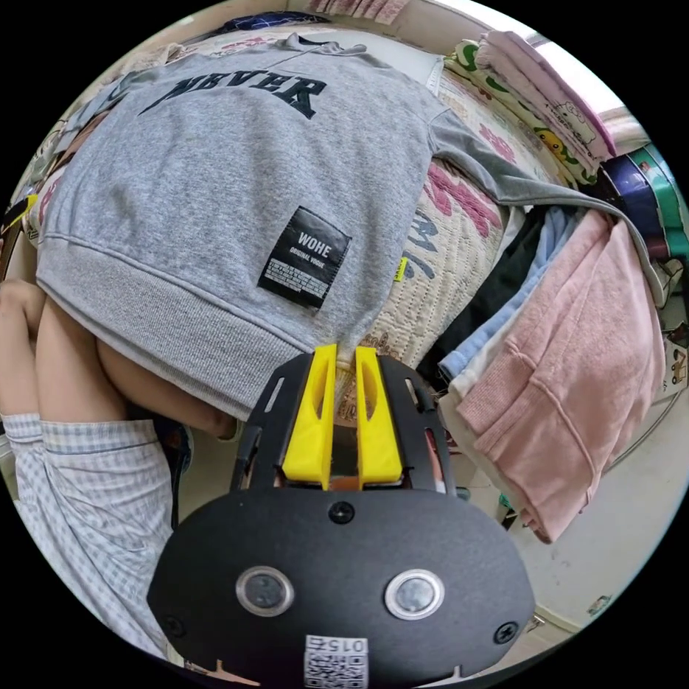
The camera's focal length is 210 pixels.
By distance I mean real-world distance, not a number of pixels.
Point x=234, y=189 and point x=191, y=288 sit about 11 centimeters from each other.
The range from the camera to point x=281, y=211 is 18 centimeters.
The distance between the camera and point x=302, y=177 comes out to 18 centimeters.
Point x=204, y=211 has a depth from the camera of 16 centimeters.
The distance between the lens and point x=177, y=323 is 16 centimeters.
